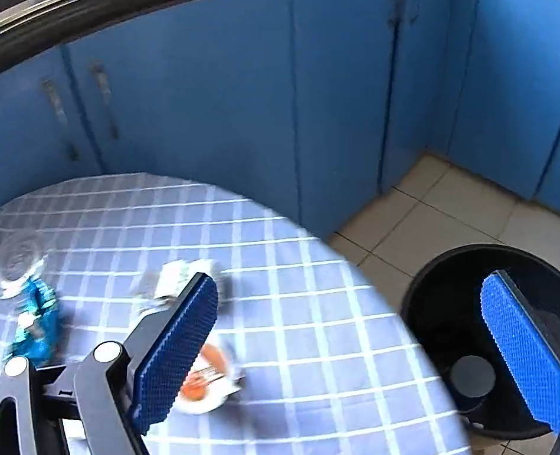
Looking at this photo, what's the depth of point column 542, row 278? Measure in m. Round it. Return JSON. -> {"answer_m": 0.33}
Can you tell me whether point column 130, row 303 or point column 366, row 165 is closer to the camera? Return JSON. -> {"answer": "point column 130, row 303"}
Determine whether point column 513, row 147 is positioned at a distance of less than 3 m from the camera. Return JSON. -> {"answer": true}
